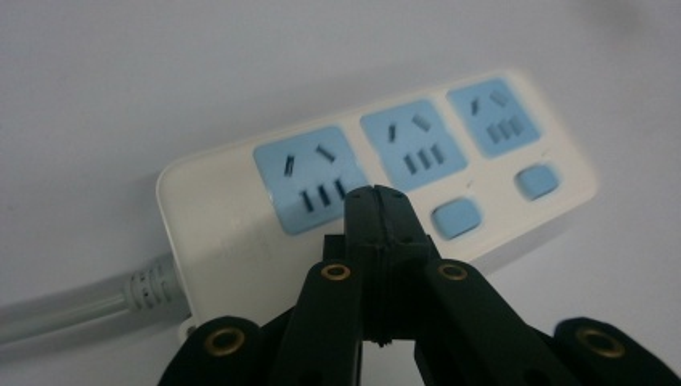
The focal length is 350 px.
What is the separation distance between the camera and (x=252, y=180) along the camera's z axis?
117mm

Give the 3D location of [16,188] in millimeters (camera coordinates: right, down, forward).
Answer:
(-123, -2, 131)

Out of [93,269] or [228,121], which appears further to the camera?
[228,121]

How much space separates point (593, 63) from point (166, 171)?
10.13 inches

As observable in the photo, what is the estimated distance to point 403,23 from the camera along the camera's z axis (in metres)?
0.203

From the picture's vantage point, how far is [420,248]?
0.253ft

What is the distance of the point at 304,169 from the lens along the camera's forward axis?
122 millimetres

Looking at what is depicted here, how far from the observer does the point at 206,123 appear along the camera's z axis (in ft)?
0.511

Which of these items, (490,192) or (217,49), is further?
(217,49)

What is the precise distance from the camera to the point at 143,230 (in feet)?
0.441

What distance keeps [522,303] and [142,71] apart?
201mm

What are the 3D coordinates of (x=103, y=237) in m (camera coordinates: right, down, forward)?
(-0.090, 0.017, 0.131)

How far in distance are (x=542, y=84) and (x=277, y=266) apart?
19.2 cm

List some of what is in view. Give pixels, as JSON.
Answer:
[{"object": "grey cable", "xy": [79, 303]}]

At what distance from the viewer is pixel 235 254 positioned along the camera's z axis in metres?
0.107

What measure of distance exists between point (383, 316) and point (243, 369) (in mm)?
37

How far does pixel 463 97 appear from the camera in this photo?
14.9 cm
